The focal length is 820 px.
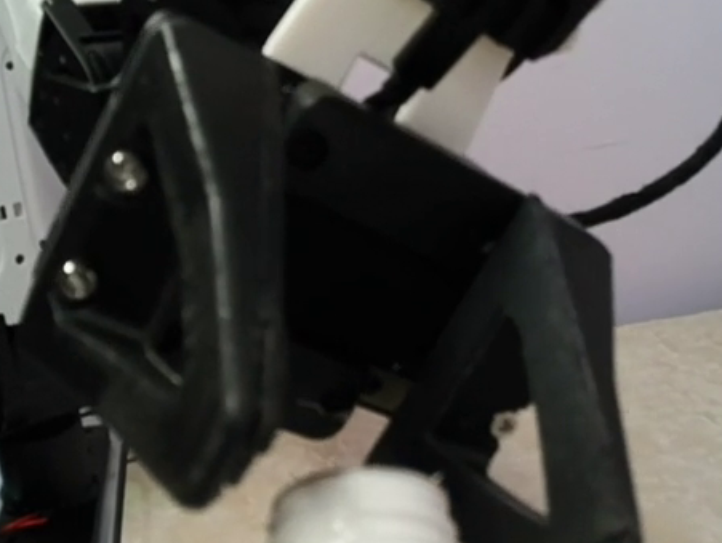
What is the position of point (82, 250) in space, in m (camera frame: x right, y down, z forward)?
(-0.047, -0.003, 0.132)

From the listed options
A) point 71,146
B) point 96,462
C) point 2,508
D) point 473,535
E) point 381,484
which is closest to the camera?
point 381,484

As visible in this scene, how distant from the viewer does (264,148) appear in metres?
0.12

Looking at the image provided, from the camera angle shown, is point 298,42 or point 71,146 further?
point 71,146

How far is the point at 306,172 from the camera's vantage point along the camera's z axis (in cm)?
15.2

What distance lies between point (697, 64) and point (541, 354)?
770 millimetres

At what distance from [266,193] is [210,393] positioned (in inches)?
1.25

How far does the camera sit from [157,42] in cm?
12.4

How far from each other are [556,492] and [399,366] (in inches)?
2.65

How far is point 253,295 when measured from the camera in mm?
94

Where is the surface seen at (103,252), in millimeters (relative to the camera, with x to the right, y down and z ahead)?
(-43, -3, 132)

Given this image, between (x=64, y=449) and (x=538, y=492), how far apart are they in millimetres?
318

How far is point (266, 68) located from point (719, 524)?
1.541ft

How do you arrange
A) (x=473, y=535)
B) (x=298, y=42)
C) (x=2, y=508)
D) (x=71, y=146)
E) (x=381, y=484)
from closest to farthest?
1. (x=381, y=484)
2. (x=473, y=535)
3. (x=298, y=42)
4. (x=71, y=146)
5. (x=2, y=508)

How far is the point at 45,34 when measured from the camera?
0.903 feet

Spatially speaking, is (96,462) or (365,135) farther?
(96,462)

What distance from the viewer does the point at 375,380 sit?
0.18 meters

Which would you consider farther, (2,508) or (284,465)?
(284,465)

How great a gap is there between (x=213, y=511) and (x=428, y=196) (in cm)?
42.8

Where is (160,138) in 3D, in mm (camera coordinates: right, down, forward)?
(-30, -20, 118)

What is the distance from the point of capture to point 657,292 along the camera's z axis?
34.15 inches

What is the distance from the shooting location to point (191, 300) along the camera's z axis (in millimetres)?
100

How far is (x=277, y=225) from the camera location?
106 mm
